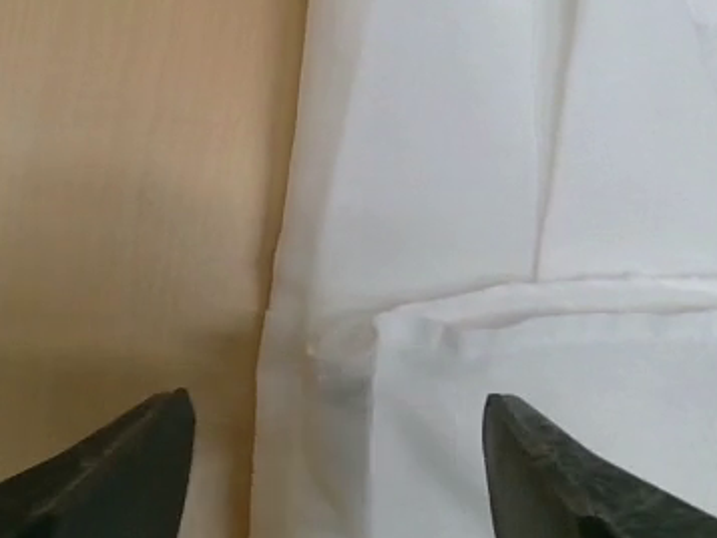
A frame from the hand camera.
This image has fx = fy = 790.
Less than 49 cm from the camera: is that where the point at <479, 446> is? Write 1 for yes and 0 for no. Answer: 1
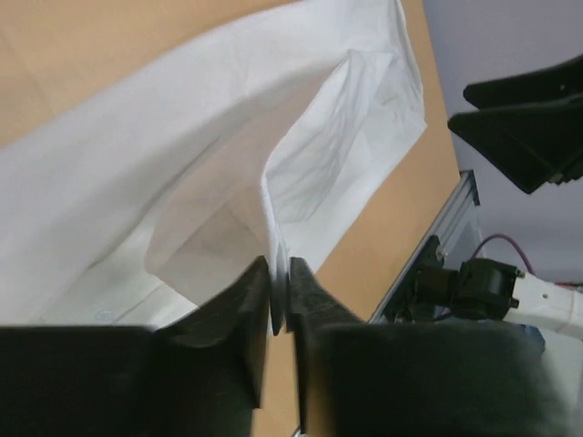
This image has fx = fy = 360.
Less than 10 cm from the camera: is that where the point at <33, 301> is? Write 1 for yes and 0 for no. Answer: 0
